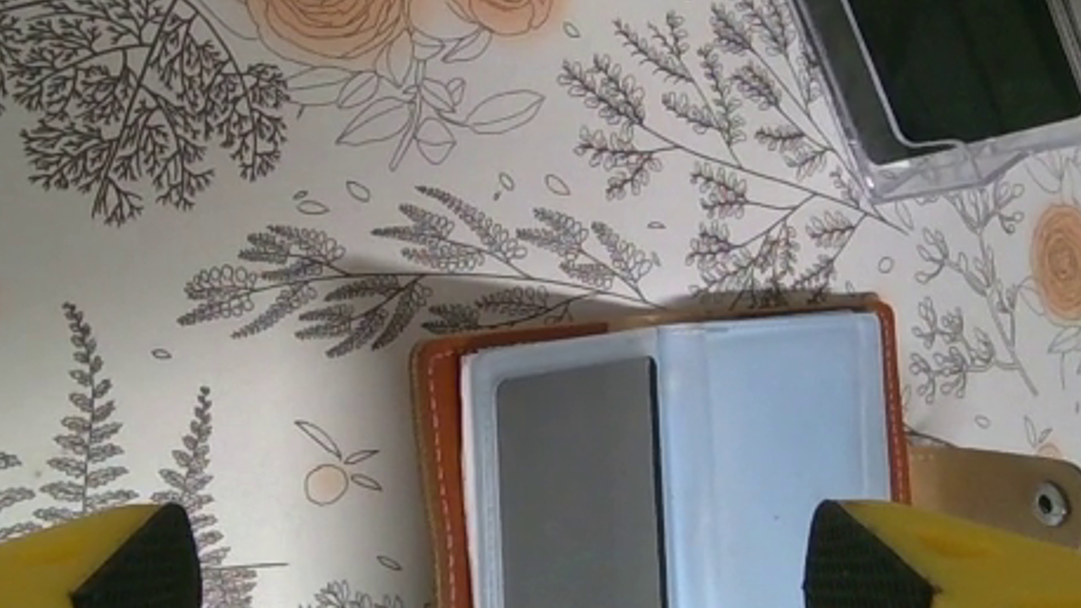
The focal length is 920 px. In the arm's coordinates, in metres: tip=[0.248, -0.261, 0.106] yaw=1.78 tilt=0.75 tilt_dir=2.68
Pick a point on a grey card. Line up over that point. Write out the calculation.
Grey card: at (575, 564)
Spot straight below the gripper: (257, 442)
Gap right in the picture ≈ 0.060 m
Gap up in the picture ≈ -0.027 m
Picture right, in the arm's axes = (cos(yaw), sin(yaw)) = (cos(1.78), sin(1.78)) = (-0.208, 0.978)
Picture up, in the arm's axes = (-sin(yaw), cos(yaw)) = (-0.978, -0.208)
Move = gap right × picture right + gap up × picture up = 0.060 × (-0.208, 0.978) + (-0.027) × (-0.978, -0.208) = (0.014, 0.064) m
Target = tip + move = (0.248, -0.261) + (0.014, 0.064) = (0.262, -0.197) m
Length of the move = √(0.014² + 0.064²) = 0.066 m
Lined up to begin with (within 0.02 m)? 0.066 ≥ 0.02, so no
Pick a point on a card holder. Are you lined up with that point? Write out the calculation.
Card holder: at (667, 514)
Spot straight below the gripper: (257, 442)
Gap right in the picture ≈ 0.088 m
Gap up in the picture ≈ -0.022 m
Picture right, in the arm's axes = (cos(yaw), sin(yaw)) = (cos(1.78), sin(1.78)) = (-0.208, 0.978)
Picture up, in the arm's axes = (-sin(yaw), cos(yaw)) = (-0.978, -0.208)
Move = gap right × picture right + gap up × picture up = 0.088 × (-0.208, 0.978) + (-0.022) × (-0.978, -0.208) = (0.003, 0.091) m
Target = tip + move = (0.248, -0.261) + (0.003, 0.091) = (0.251, -0.170) m
Length of the move = √(0.003² + 0.091²) = 0.091 m
Lined up (within 0.02 m)? 0.091 ≥ 0.02, so no
